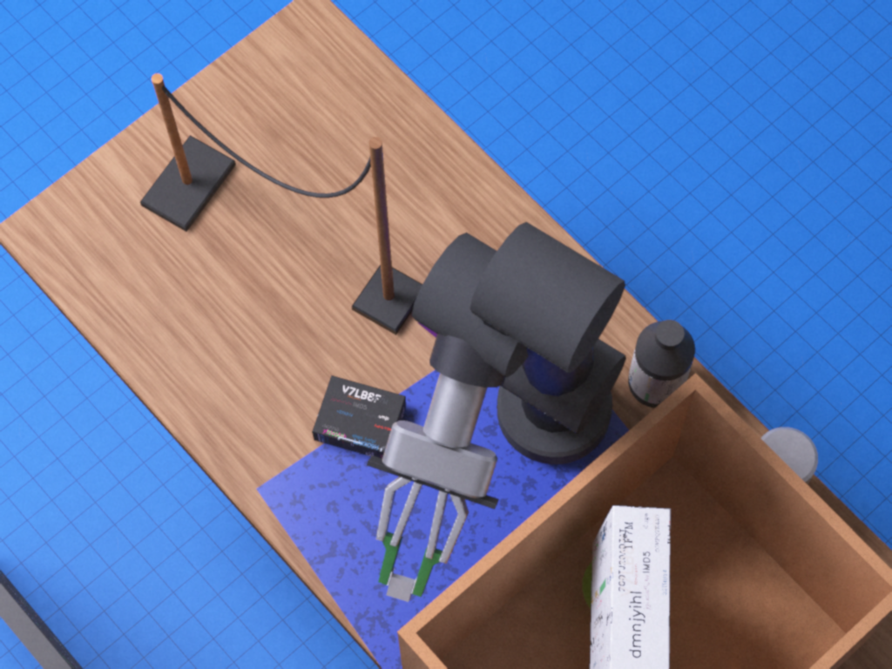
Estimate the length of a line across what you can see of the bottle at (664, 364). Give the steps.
True span ~ 6.3 cm
Edges: (633, 355), (689, 371)
Apparent span = sqrt((689 - 633)**2 + (371 - 355)**2) = 58 px
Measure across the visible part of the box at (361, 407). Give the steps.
True span ~ 7.5 cm
Edges: (350, 449), (368, 385)
Apparent span = sqrt((368 - 350)**2 + (449 - 385)**2) = 66 px
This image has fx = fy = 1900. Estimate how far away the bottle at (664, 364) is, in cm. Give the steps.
Depth = focal length * true span / apparent span = 1900 * 6.3 / 58 = 206.4 cm
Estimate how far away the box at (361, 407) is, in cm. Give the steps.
Depth = focal length * true span / apparent span = 1900 * 7.5 / 66 = 215.9 cm
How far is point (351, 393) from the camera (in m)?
2.116
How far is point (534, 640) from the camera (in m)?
2.040
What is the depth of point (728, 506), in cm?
207.5
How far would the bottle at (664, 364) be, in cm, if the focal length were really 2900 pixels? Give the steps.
Depth = focal length * true span / apparent span = 2900 * 6.3 / 58 = 315.0 cm
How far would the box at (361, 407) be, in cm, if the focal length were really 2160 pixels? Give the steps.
Depth = focal length * true span / apparent span = 2160 * 7.5 / 66 = 245.5 cm
